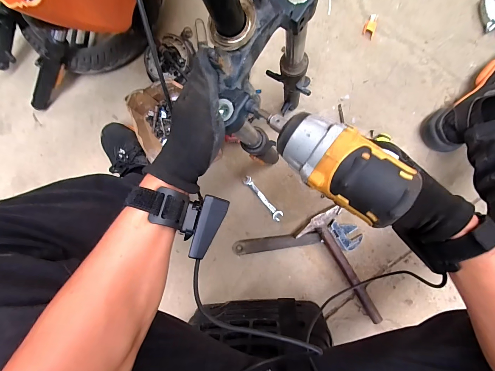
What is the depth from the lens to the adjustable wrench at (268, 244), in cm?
61.9
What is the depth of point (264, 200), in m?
0.630
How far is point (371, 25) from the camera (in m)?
0.589
